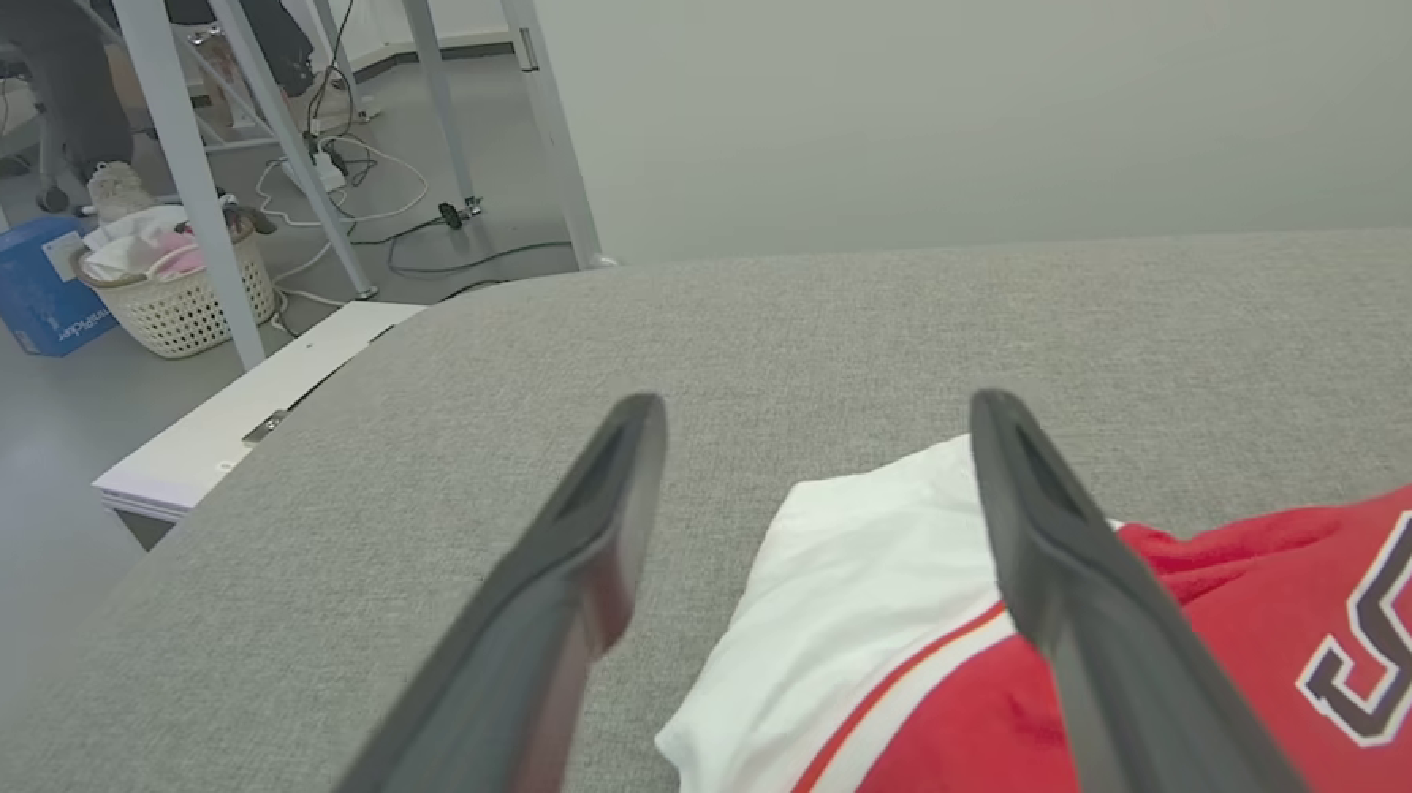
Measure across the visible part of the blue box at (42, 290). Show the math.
Actual size ≈ 21.2 cm
Opposite edges: (15, 229), (69, 350)
Size in pixels = sqrt((69 - 15)^2 + (350 - 229)^2) = 133 px
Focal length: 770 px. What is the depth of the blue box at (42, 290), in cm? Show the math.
Depth = focal length * actual size / size in pixels = 770 * 21.2 / 133 = 122.7 cm
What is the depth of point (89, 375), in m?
1.233
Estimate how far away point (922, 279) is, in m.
0.400
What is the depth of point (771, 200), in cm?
69.1
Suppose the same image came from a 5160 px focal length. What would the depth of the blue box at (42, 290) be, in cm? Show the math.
Depth = focal length * actual size / size in pixels = 5160 * 21.2 / 133 = 822.5 cm
